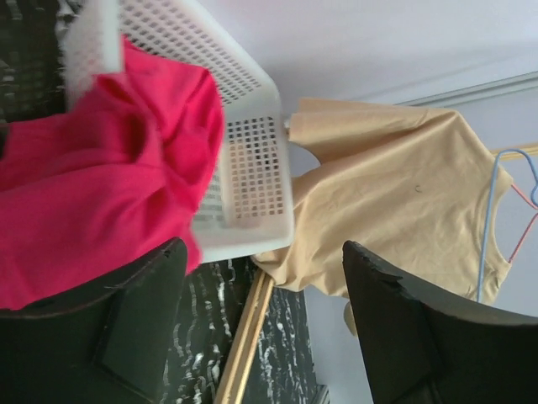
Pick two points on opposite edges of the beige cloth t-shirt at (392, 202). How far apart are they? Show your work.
Physical size ≈ 29.9 cm
Endpoints: (293, 190), (484, 214)
Size in the image = sqrt((484 - 293)^2 + (214 - 190)^2) = 193 px
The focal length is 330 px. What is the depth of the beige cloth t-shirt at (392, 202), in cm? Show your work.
Depth = focal length * physical size / size in the image = 330 * 29.9 / 193 = 51.1 cm
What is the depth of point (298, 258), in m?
0.614
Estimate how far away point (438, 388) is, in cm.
7.3
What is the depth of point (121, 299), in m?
0.082
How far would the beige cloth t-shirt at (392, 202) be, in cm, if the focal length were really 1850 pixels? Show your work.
Depth = focal length * physical size / size in the image = 1850 * 29.9 / 193 = 286.6 cm
